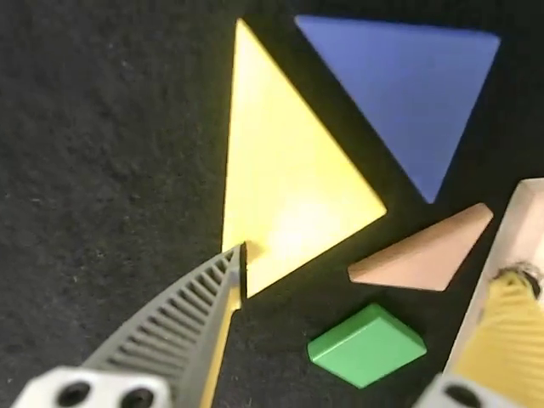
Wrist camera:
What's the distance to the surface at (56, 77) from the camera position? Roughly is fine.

0.10 metres

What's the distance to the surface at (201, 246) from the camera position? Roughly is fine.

0.13 metres

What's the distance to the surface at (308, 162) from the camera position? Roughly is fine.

0.11 metres

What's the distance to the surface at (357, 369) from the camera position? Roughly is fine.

0.16 metres

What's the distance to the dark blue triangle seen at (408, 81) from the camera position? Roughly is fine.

0.09 metres

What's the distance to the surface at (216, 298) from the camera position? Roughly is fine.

0.10 metres

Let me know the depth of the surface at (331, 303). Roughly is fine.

0.15 metres

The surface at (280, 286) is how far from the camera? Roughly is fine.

0.14 metres

